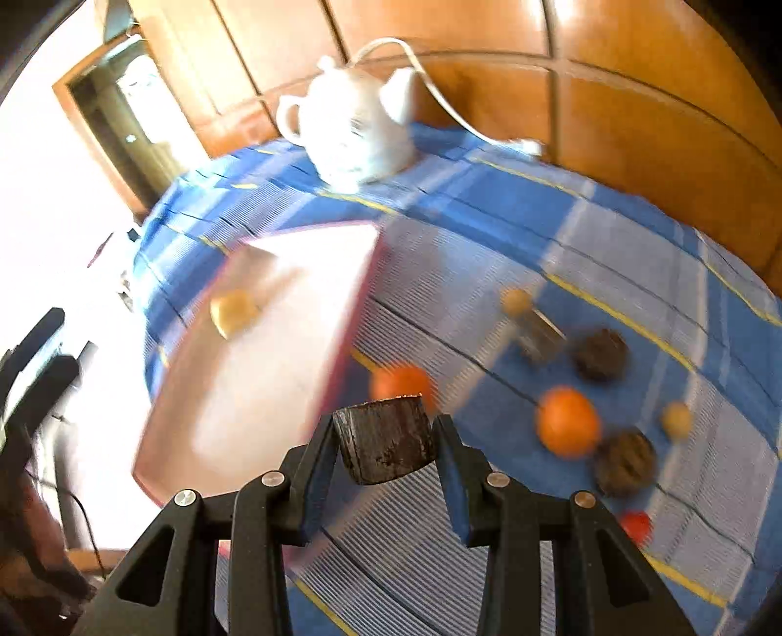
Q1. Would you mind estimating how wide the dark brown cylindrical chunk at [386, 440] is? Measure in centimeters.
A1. about 3.3 centimeters

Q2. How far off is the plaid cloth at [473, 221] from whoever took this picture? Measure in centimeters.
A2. about 28.0 centimeters

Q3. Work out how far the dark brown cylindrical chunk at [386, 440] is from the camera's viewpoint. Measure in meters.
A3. about 0.098 meters

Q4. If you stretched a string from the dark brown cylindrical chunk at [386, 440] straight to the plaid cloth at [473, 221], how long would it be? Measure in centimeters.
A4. about 25.6 centimeters

